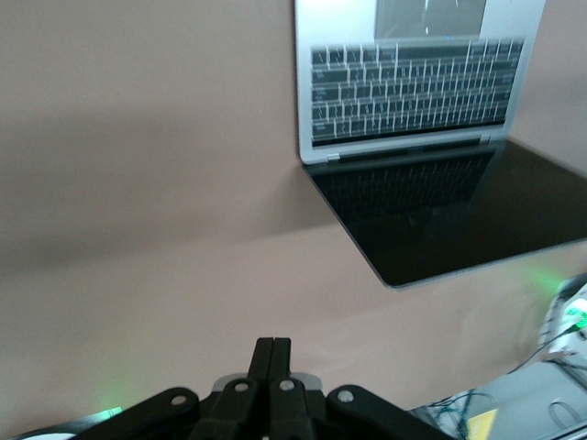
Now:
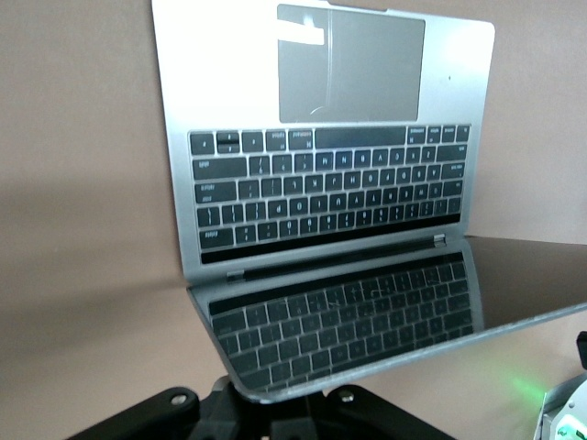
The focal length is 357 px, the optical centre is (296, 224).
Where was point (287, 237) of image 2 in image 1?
[371, 133]
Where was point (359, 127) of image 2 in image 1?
[431, 44]
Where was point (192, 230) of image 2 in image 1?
[308, 123]
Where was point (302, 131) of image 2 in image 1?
[388, 45]
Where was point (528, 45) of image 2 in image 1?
out of view
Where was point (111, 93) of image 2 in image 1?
[261, 18]
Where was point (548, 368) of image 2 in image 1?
[565, 262]
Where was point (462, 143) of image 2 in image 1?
[515, 59]
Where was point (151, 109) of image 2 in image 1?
[286, 30]
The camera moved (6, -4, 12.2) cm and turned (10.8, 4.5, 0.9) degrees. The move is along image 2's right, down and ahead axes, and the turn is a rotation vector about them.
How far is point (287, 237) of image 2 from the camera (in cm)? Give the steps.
In image 1: (371, 133)
Lens distortion: small
Without the rotation = (371, 133) rotated by (-10.8, -4.5, -0.9) degrees = (339, 202)
Shift in x = 339 - 287 = 52 px
Pixels from centre = 339 - 296 = 43 px
Depth = (focal length * move right - pixels from centre * move ahead) / shift = (357 * 6 - 43 * 12.2) / 52 = (2142 - 524.6) / 52 = 1617.4 / 52 = 31.1 cm
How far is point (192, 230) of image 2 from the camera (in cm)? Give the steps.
In image 1: (308, 123)
Lens distortion: small
Without the rotation = (308, 123) rotated by (-10.8, -4.5, -0.9) degrees = (279, 193)
Shift in x = 279 - 192 = 87 px
Pixels from centre = 279 - 296 = -17 px
Depth = (focal length * move right - pixels from centre * move ahead) / shift = (357 * 6 - (-17) * 12.2) / 87 = (2142 - (-207.4)) / 87 = 2349.4 / 87 = 27.0 cm
